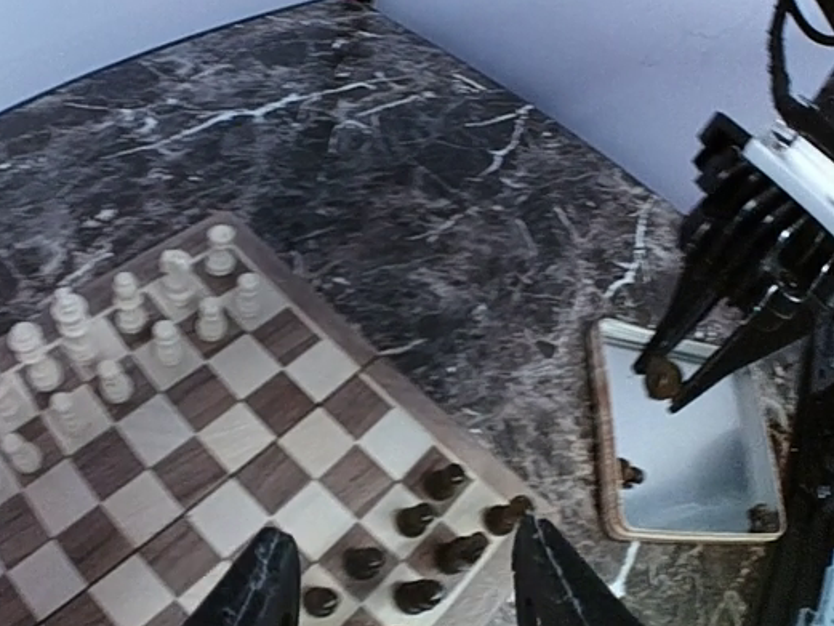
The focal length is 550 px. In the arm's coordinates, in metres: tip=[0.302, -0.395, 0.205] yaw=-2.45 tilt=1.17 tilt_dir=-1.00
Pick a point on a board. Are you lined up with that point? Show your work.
Board: pixel (282, 425)
Where the gripper would land if it went straight down: (310, 616)
Error right in the image ≈ -0.019 m
Error up in the image ≈ 0.098 m
Image right, in the arm's axes = (cos(yaw), sin(yaw)) = (cos(-2.45), sin(-2.45)) = (-0.770, -0.638)
Image up, in the arm's axes = (-sin(yaw), cos(yaw)) = (0.638, -0.770)
Move = error right * image right + error up * image up = -0.019 * (-0.770, -0.638) + 0.098 * (0.638, -0.770) = (0.077, -0.063) m
Goal = tip + move = (0.302, -0.395) + (0.077, -0.063) = (0.379, -0.458) m
Distance to move = sqrt(0.077^2 + (-0.063)^2) = 0.099 m
Lined up (within 0.02 m)? 0.099 >= 0.02, so no
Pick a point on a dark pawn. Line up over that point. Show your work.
Dark pawn: pixel (413, 521)
Where the gripper would land if it went straight down: (310, 616)
Error right in the image ≈ 0.046 m
Error up in the image ≈ 0.048 m
Image right, in the arm's axes = (cos(yaw), sin(yaw)) = (cos(-2.45), sin(-2.45)) = (-0.770, -0.638)
Image up, in the arm's axes = (-sin(yaw), cos(yaw)) = (0.638, -0.770)
Move = error right * image right + error up * image up = 0.046 * (-0.770, -0.638) + 0.048 * (0.638, -0.770) = (-0.005, -0.066) m
Goal = tip + move = (0.302, -0.395) + (-0.005, -0.066) = (0.297, -0.461) m
Distance to move = sqrt((-0.005)^2 + (-0.066)^2) = 0.066 m
Lined up before the move (within 0.02 m)? 0.066 >= 0.02, so no
